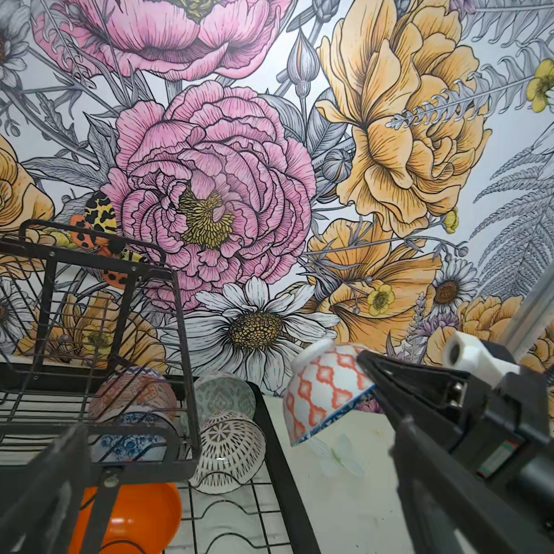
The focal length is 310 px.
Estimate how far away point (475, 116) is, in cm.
50.9
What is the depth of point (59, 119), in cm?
42.3
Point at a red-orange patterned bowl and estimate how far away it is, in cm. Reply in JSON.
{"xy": [133, 395], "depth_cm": 39.2}
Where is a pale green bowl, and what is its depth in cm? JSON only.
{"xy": [225, 393], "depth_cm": 47.8}
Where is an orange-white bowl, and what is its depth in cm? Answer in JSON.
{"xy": [325, 397], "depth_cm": 23.9}
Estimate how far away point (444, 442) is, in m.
0.192
